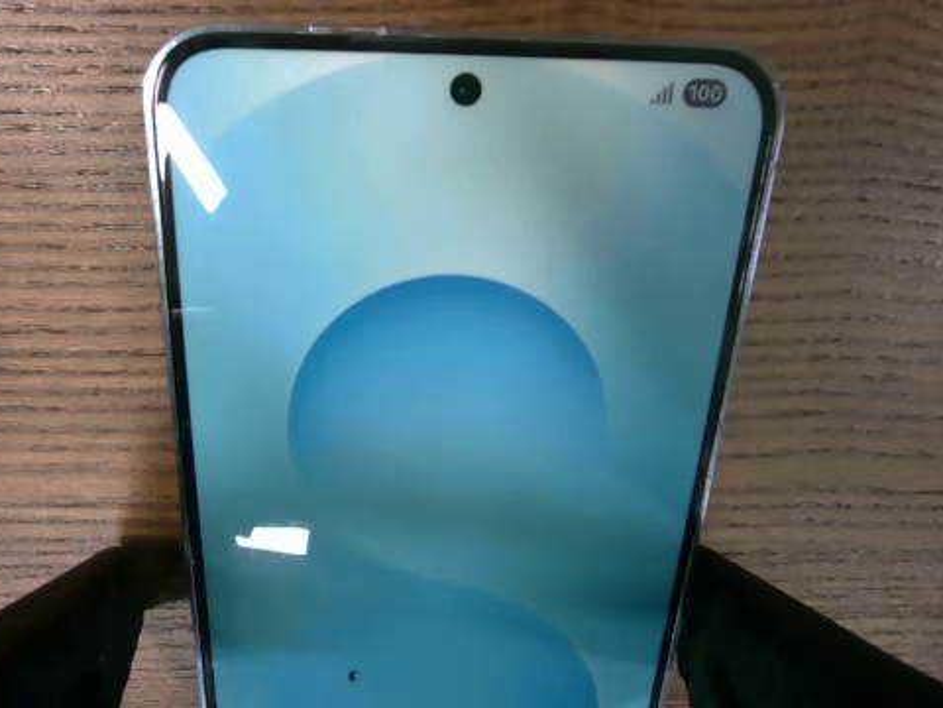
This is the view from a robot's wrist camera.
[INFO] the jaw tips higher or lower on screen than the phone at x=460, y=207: Lower.
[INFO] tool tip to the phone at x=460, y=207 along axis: 0.6cm.
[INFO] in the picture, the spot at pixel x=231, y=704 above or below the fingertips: Below.
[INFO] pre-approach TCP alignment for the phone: 0.7cm to the right / 5.5cm up.
